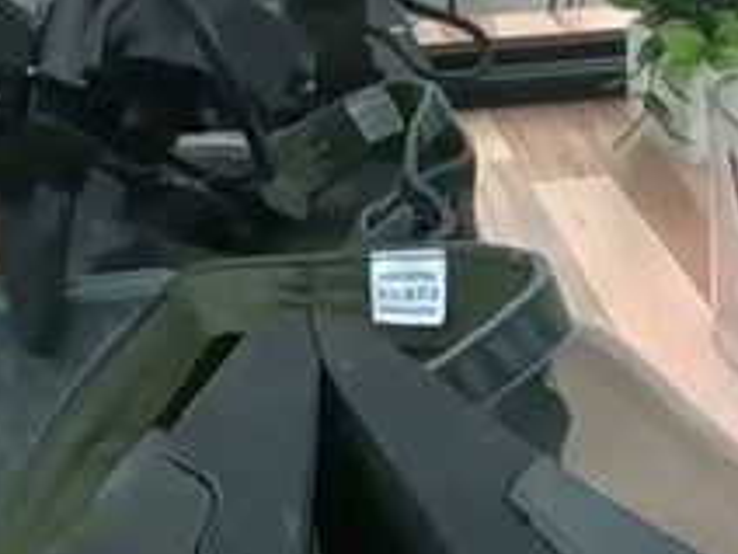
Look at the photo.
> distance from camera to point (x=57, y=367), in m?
Around 0.365 meters
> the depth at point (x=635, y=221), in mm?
Around 593 millimeters
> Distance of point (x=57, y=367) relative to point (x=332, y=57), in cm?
Around 36.3 centimeters
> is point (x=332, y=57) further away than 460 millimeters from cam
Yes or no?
Yes
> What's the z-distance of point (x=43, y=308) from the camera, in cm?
Around 36.4 centimeters
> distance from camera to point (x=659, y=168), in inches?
Around 25.3 inches
